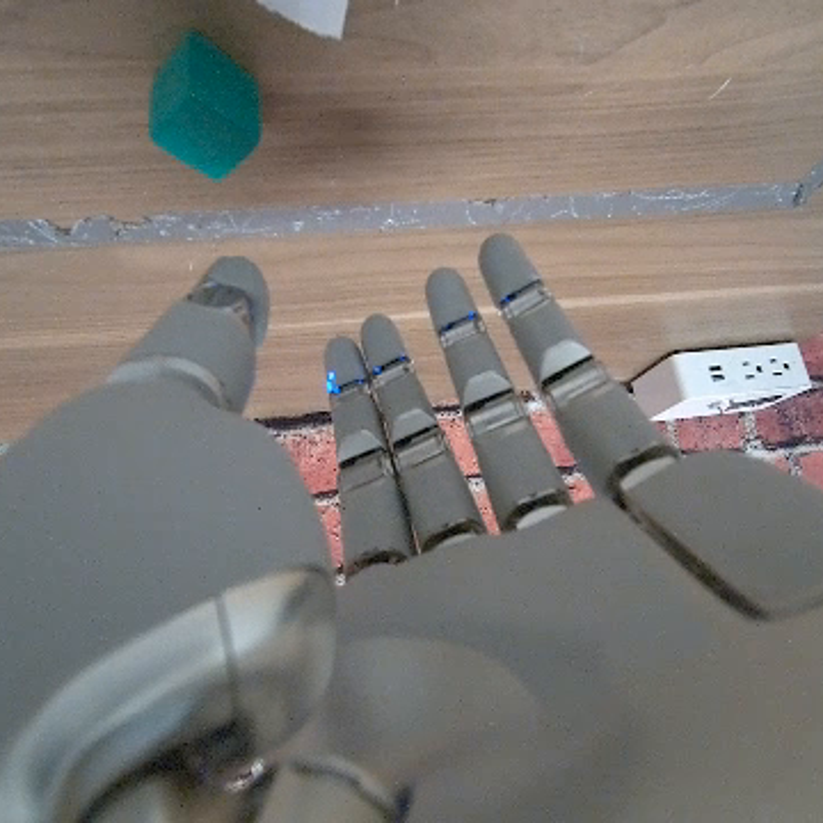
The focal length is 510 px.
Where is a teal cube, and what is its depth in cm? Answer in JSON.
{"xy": [206, 106], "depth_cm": 15.0}
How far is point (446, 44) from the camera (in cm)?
17.1
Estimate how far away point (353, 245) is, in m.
0.261
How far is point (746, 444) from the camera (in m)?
0.550
